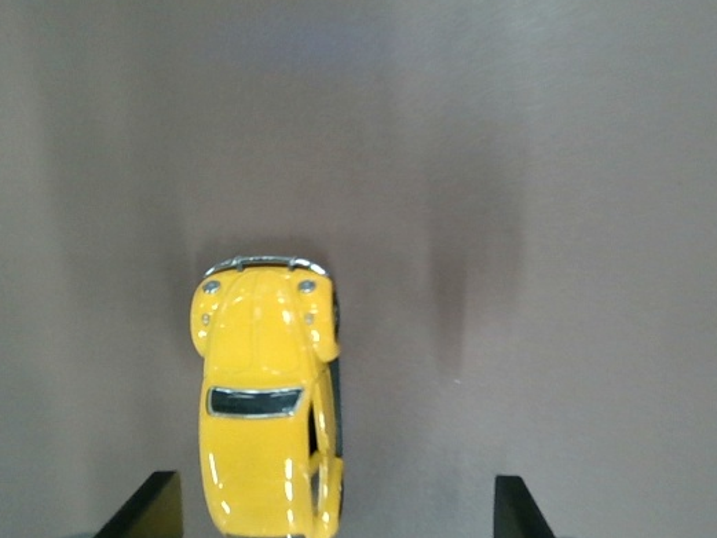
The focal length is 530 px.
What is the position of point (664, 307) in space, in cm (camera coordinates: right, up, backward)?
(10.3, -1.3, -17.4)

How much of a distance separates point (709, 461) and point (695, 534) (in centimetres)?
3.0

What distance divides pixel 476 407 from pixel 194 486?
110mm

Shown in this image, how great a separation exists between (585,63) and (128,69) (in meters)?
0.143

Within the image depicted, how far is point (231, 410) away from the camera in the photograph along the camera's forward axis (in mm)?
157

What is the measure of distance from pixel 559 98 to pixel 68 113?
157mm

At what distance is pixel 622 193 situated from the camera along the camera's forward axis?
169 millimetres

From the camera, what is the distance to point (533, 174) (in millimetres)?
170

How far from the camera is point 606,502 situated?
18.8 centimetres

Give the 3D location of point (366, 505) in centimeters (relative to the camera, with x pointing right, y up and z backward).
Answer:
(0.3, -8.9, -19.5)

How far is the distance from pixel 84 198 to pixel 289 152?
0.234 feet

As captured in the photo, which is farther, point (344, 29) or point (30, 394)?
point (30, 394)

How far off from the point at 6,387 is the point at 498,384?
0.585 ft

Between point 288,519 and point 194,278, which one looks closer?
point 288,519

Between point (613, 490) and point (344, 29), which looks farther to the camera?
point (613, 490)

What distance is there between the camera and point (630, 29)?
0.161 meters

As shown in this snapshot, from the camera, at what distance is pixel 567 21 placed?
16.2 centimetres

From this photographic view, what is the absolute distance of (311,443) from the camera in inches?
6.40

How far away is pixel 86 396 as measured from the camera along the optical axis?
0.195 m

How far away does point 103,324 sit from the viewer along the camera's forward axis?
18.9 centimetres

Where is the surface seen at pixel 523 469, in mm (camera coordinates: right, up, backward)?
(60, -73, -188)
